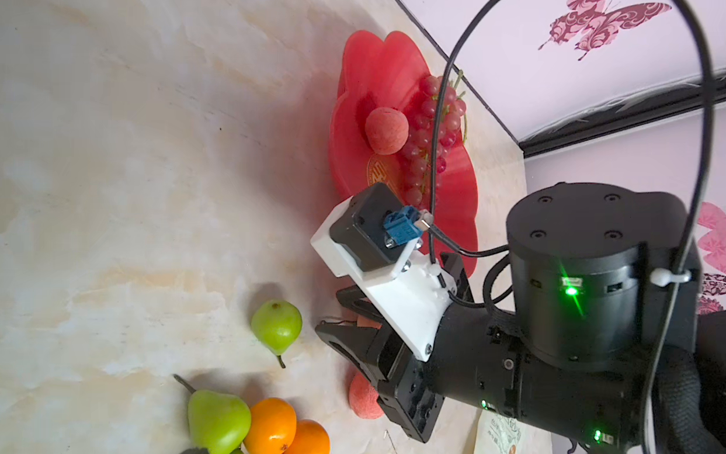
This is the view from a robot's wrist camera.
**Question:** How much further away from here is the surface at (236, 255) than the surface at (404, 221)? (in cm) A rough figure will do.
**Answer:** 8 cm behind.

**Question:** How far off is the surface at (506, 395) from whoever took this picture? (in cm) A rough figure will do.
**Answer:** It's 20 cm away.

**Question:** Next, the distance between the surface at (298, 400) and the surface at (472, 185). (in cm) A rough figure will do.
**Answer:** About 31 cm apart.

